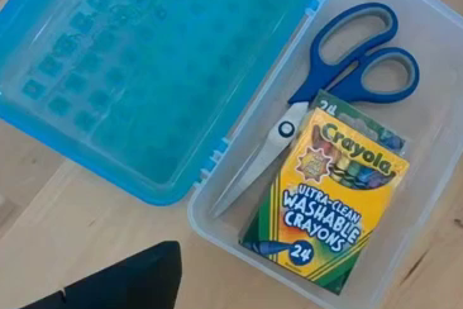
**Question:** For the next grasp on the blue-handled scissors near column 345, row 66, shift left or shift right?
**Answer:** I'm going with right.

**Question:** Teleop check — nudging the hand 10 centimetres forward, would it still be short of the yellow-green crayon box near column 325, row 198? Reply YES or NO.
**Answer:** YES.

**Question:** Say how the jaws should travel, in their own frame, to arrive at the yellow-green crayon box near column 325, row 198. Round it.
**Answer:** Move 1 centimetre to the right, 3 centimetres down and 14 centimetres forward.

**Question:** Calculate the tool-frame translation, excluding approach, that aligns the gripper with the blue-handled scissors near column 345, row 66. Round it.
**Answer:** Aligning the claw with the blue-handled scissors near column 345, row 66 in the gripper's own frame takes 3 centimetres right and 4 centimetres up.

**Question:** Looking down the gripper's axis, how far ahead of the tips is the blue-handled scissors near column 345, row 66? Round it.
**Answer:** Approx. 21 centimetres.

